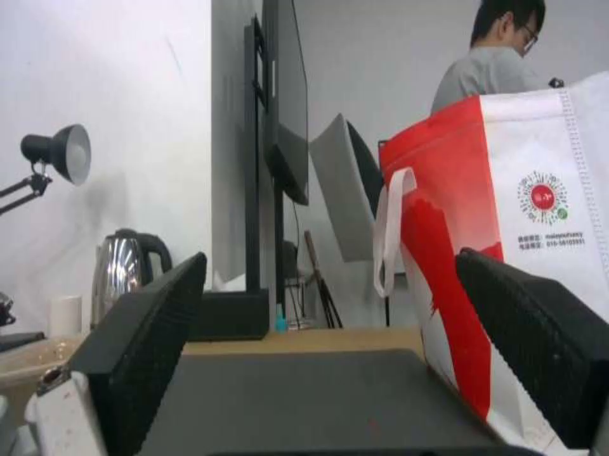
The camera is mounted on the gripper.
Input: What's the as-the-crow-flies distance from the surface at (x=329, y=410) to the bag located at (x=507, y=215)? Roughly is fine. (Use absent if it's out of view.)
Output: 0.29 m.
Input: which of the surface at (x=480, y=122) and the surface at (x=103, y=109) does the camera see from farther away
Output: The surface at (x=103, y=109).
